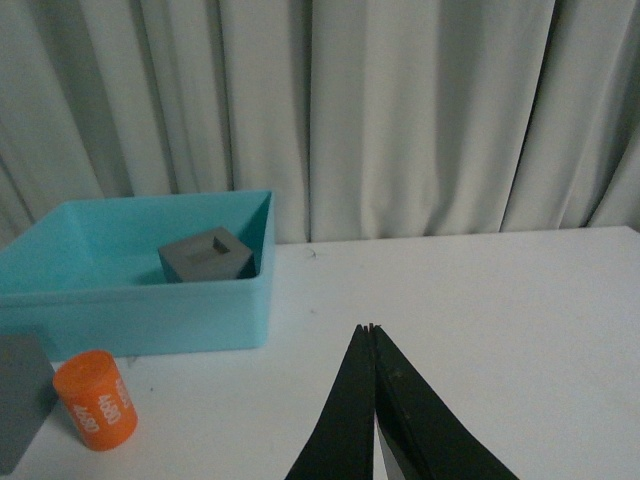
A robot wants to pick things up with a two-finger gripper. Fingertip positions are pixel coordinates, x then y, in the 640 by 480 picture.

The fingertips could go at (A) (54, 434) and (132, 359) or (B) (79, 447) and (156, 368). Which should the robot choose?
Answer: A

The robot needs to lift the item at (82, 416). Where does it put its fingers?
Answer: [[52, 416], [133, 372]]

